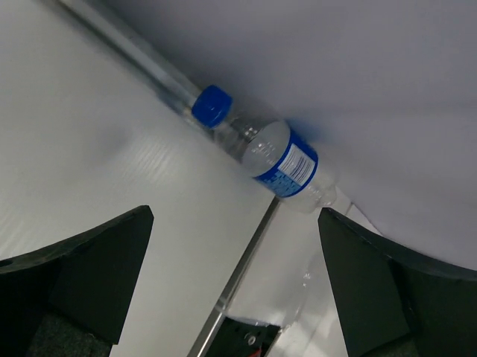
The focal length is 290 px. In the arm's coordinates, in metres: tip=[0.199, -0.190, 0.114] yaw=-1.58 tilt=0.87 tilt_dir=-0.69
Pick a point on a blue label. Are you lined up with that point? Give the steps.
Blue label: at (292, 172)
Where the gripper would land if lowered vertically: (156, 175)
Offset right in the image ≈ 0.098 m
Offset up in the image ≈ -0.001 m
Image right, in the arm's axes = (cos(yaw), sin(yaw)) = (cos(-1.58), sin(-1.58)) = (-0.009, -1.000)
Image up, in the arm's axes = (-sin(yaw), cos(yaw)) = (1.000, -0.009)
Move = offset right × image right + offset up × image up = 0.098 × (-0.009, -1.000) + (-0.001) × (1.000, -0.009) = (-0.002, -0.098) m
Target = tip + move = (0.199, -0.190) + (-0.002, -0.098) = (0.197, -0.288) m
Length of the move = √((-0.002)² + (-0.098)²) = 0.098 m
Lined up (within 0.02 m)? 0.098 ≥ 0.02, so no
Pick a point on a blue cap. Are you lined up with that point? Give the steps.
Blue cap: at (212, 105)
Where the gripper would land if lowered vertically: (156, 175)
Offset right in the image ≈ 0.037 m
Offset up in the image ≈ 0.054 m
Image right, in the arm's axes = (cos(yaw), sin(yaw)) = (cos(-1.58), sin(-1.58)) = (-0.009, -1.000)
Image up, in the arm's axes = (-sin(yaw), cos(yaw)) = (1.000, -0.009)
Move = offset right × image right + offset up × image up = 0.037 × (-0.009, -1.000) + 0.054 × (1.000, -0.009) = (0.054, -0.037) m
Target = tip + move = (0.199, -0.190) + (0.054, -0.037) = (0.253, -0.227) m
Length of the move = √(0.054² + (-0.037)²) = 0.065 m
Lined up (within 0.02 m)? 0.065 ≥ 0.02, so no
